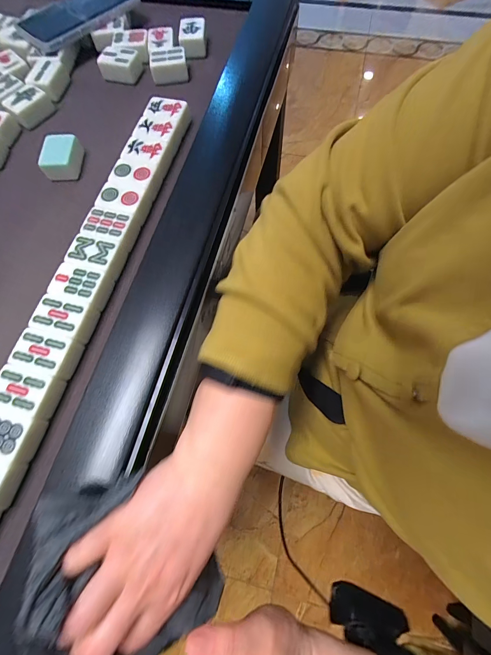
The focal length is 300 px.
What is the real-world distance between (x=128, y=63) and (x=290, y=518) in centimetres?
108.1

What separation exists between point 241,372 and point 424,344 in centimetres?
11.3

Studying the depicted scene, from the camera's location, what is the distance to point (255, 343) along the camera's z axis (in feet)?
0.694

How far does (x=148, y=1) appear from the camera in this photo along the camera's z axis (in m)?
0.529

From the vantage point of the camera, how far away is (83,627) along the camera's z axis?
0.176 m

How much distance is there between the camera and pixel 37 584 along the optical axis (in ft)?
0.570

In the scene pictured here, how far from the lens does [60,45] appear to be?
0.415m

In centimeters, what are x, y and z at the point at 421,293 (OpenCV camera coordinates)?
(10.2, -2.0, 17.2)

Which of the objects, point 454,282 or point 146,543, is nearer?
point 454,282

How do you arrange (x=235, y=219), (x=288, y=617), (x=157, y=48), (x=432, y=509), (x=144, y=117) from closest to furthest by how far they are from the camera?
(x=432, y=509) < (x=288, y=617) < (x=144, y=117) < (x=157, y=48) < (x=235, y=219)

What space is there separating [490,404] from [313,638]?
23.5 centimetres

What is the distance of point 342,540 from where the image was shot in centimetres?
85.1

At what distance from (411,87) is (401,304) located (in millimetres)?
131

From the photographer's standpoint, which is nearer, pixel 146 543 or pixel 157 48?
pixel 146 543

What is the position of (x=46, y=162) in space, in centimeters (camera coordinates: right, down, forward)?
(-22.9, -18.9, 34.2)

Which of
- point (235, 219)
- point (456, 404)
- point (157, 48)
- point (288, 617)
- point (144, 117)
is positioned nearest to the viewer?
point (456, 404)

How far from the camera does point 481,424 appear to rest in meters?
0.129

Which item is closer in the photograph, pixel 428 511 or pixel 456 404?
pixel 456 404

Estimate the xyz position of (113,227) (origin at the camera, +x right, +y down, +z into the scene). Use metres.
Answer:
(-0.136, -0.103, 0.305)

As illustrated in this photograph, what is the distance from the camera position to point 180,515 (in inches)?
8.02

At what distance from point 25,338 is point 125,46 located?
43.5 centimetres

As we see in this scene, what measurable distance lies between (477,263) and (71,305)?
11.94 inches

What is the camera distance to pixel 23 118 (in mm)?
388
